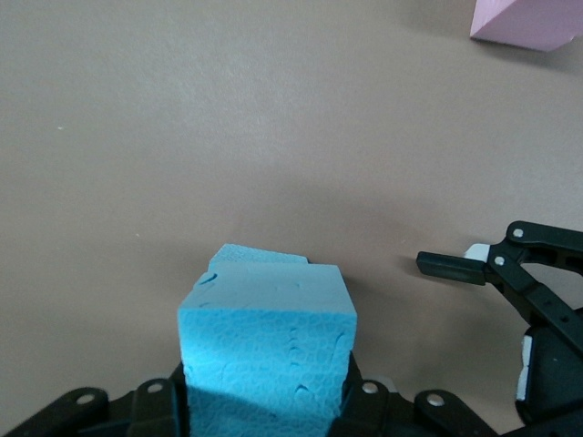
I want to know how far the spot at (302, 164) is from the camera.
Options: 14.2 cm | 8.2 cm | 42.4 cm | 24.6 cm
24.6 cm
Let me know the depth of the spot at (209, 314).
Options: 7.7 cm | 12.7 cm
12.7 cm
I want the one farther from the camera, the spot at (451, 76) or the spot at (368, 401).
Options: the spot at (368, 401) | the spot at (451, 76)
the spot at (451, 76)
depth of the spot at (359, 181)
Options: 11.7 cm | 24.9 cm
24.9 cm
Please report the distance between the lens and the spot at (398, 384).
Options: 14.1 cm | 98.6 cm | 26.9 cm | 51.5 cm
26.9 cm
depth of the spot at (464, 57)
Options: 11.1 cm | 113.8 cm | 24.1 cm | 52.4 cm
24.1 cm
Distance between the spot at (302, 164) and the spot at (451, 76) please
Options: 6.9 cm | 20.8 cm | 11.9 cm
11.9 cm
